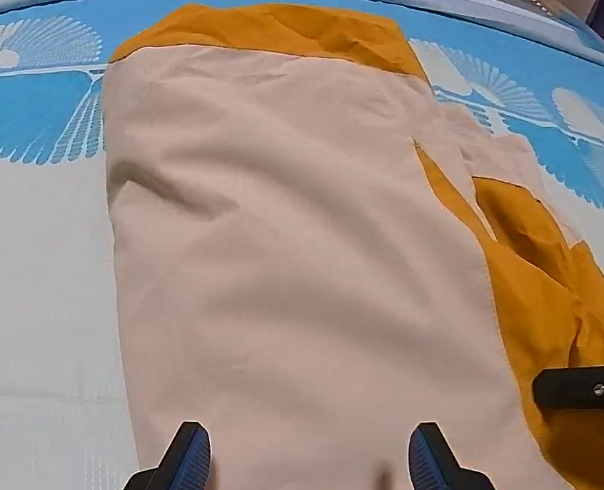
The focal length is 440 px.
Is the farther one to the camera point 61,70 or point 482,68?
point 482,68

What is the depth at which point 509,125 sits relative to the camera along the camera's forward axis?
1.595ft

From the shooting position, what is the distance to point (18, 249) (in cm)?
24.7

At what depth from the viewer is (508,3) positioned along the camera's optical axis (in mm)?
966

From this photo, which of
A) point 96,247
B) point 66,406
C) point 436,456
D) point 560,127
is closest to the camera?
point 436,456

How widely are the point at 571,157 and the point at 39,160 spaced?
584 mm

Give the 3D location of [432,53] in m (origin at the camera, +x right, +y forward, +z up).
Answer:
(0.179, 0.562, 0.277)

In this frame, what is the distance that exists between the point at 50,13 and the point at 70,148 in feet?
1.105

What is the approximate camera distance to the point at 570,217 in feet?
1.319

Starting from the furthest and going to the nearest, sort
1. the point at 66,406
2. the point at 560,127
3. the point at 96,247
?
the point at 560,127 → the point at 96,247 → the point at 66,406

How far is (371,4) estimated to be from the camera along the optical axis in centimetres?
64.1

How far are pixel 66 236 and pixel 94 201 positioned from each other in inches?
1.38

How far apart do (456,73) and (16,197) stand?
0.527 metres

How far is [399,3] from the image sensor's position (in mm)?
677

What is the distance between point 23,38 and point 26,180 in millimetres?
296

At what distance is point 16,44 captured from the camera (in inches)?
16.42

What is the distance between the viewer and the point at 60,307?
0.749ft

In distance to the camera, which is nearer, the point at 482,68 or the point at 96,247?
the point at 96,247

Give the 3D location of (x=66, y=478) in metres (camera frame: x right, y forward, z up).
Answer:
(-0.119, 0.172, -0.110)

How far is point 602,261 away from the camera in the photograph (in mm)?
375

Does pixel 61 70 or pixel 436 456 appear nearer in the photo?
pixel 436 456

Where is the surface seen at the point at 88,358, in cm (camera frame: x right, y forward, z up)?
(-11.7, 21.4, -5.8)
